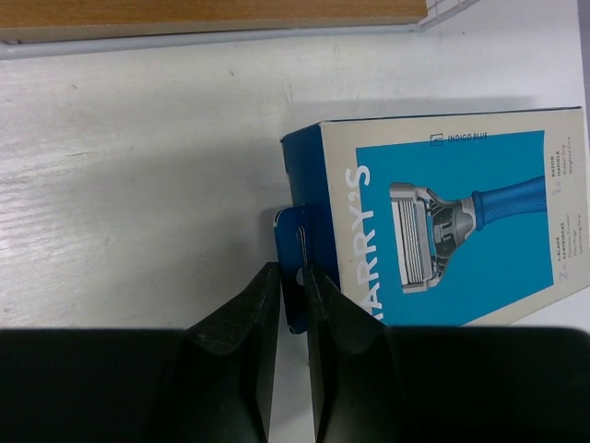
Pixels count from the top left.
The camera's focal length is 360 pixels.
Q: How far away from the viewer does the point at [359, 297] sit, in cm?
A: 13.9 cm
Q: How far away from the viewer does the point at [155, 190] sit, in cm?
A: 13.7 cm
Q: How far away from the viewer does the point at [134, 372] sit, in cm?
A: 3.1 cm
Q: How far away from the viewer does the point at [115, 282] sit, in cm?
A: 13.1 cm
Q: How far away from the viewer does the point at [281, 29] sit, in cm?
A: 16.0 cm
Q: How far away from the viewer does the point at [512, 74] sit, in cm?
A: 23.9 cm
